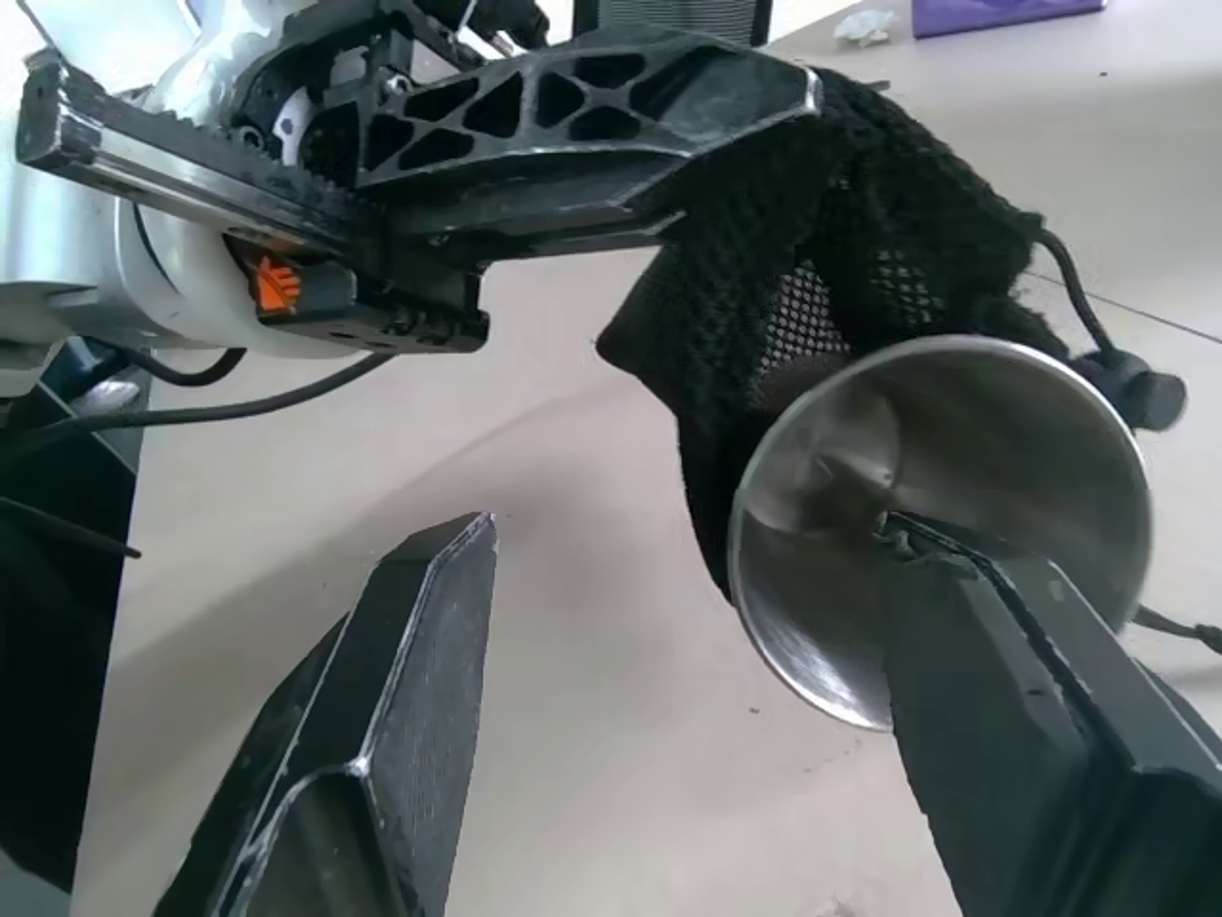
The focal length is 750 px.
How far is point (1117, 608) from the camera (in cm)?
10.9
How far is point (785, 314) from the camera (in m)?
0.113
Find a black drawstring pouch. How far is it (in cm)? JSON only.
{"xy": [839, 211], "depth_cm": 10.4}
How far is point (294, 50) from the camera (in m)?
0.129
